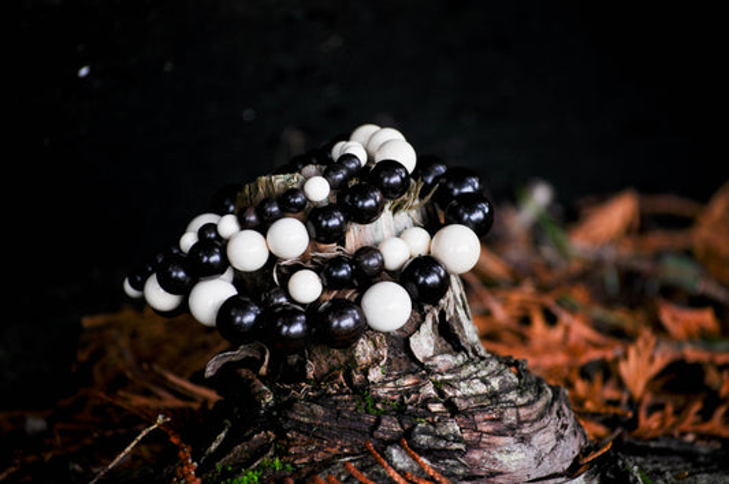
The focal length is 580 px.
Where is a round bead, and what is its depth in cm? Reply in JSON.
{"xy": [456, 248], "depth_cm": 14.1}
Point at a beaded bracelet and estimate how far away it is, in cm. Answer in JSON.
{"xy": [331, 270], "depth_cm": 14.1}
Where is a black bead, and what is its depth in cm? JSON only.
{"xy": [424, 279], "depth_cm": 13.7}
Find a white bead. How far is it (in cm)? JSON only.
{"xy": [386, 306], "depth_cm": 13.4}
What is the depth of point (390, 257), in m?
0.144
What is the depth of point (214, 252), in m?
0.140
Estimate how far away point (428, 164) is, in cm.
16.0
